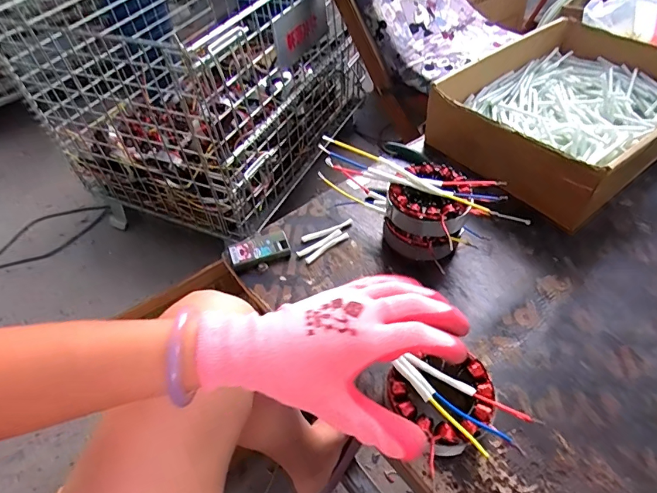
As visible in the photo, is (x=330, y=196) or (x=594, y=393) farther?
(x=330, y=196)

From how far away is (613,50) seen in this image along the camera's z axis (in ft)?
2.097

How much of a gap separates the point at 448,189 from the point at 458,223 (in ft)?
0.128

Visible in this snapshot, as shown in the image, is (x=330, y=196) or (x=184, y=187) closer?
(x=330, y=196)

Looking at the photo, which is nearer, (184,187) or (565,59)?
(565,59)

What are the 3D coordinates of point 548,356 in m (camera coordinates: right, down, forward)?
(0.207, 0.103, 0.399)

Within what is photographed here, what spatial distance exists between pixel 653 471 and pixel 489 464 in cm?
12.6

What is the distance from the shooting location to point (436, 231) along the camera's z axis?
428 millimetres

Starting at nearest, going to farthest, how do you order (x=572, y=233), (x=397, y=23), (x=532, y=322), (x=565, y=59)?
(x=532, y=322), (x=572, y=233), (x=565, y=59), (x=397, y=23)

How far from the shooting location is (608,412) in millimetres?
362

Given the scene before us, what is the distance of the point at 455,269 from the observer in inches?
18.51

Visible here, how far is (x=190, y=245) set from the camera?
4.078 ft

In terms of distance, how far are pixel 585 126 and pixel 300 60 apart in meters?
0.748

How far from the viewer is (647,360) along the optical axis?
0.390 m

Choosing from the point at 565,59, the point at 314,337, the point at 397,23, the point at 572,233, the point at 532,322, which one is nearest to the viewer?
the point at 314,337

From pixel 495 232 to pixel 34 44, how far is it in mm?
1168

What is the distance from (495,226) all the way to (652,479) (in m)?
0.277

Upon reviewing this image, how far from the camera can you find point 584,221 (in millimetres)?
506

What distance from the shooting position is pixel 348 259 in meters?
0.478

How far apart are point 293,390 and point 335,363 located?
0.032 metres

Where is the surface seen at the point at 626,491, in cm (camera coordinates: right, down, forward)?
(22.7, 18.7, 32.5)

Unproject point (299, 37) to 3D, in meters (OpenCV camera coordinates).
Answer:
(-0.071, -0.509, 1.038)

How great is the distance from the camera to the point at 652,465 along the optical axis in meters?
0.335
